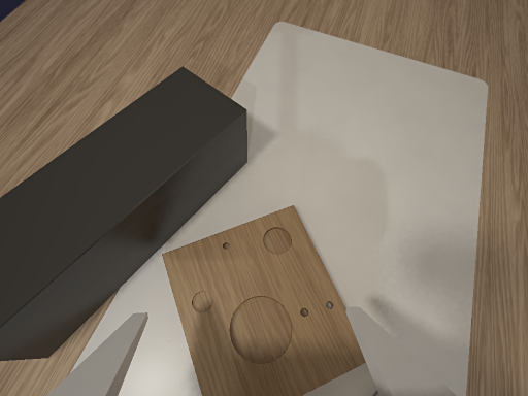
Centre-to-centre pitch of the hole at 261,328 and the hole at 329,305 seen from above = 6 centimetres
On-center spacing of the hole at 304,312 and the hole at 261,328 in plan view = 4 centimetres
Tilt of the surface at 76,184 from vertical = 90 degrees
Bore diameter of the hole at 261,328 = 5 centimetres
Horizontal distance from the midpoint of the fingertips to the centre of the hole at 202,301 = 4 centimetres
